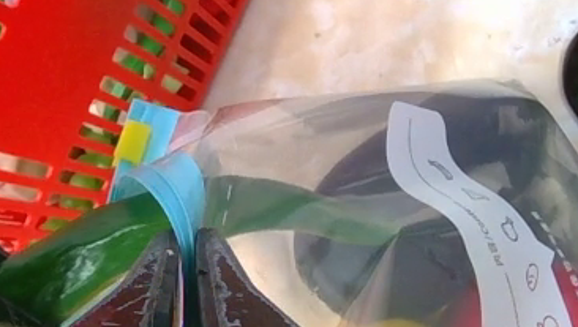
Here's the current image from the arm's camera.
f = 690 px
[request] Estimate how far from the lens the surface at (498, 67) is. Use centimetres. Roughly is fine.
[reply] 40
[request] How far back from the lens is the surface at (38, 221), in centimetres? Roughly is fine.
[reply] 38
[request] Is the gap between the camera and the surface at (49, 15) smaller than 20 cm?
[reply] No
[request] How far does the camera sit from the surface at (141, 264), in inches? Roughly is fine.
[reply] 5
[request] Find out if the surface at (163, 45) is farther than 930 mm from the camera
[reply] No
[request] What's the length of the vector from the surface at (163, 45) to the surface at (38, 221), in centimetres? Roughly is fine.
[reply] 13
